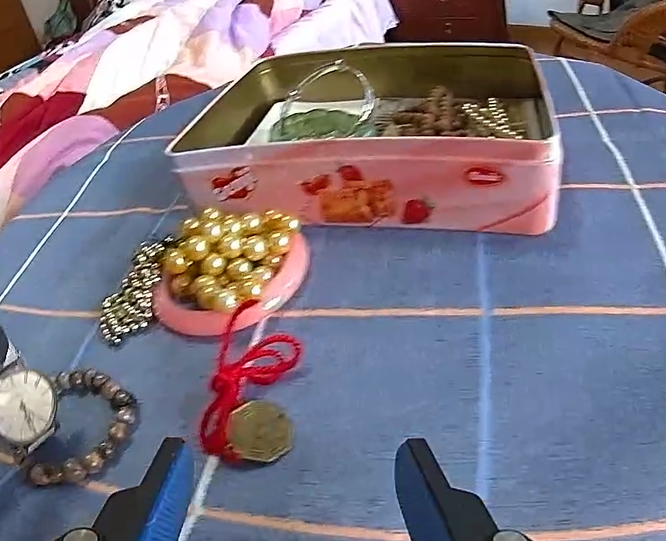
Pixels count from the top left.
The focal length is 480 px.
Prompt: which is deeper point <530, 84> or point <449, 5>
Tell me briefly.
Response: Between point <530, 84> and point <449, 5>, the one lying at greater depth is point <449, 5>.

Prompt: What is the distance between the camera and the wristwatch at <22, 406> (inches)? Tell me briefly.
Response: Looking through the camera, the wristwatch at <22, 406> is about 5.3 in away.

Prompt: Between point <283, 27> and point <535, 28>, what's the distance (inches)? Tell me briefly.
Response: Point <283, 27> and point <535, 28> are 61.7 in apart.

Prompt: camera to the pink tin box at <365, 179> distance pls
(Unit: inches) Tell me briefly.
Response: The estimated depth of the pink tin box at <365, 179> from the camera is 8.5 in.

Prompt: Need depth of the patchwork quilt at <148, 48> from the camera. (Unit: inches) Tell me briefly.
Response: The camera is separated from the patchwork quilt at <148, 48> by 32.8 in.

